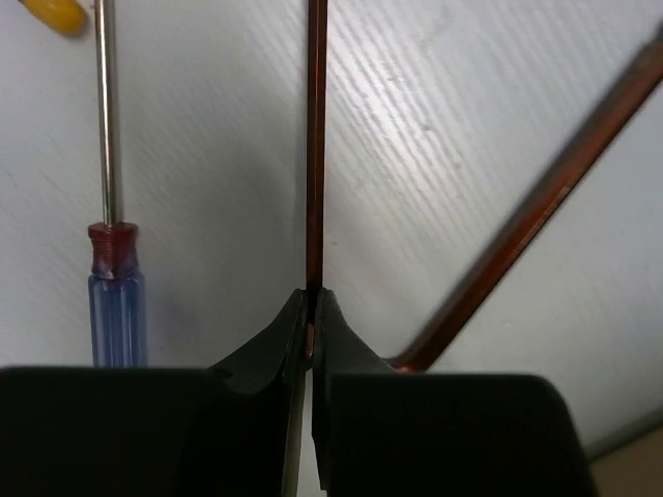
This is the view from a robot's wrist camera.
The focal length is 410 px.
From the viewpoint of this photo, the blue-handled screwdriver seen at (115, 300) is 0.149 metres away.
The actual distance between the thin reddish-dark hex key seen at (316, 155) and the blue-handled screwdriver seen at (115, 300) is close to 0.091 metres.
Measured from the camera, the thin reddish-dark hex key seen at (316, 155) is 0.147 metres away.
From where the picture was taken, the surface at (373, 177) is about 0.151 metres away.
The direct distance between the surface at (468, 87) and the surface at (485, 47) works out to 0.014 metres.
The 3D distance between the surface at (154, 163) and the surface at (373, 177) comes to 0.079 metres.
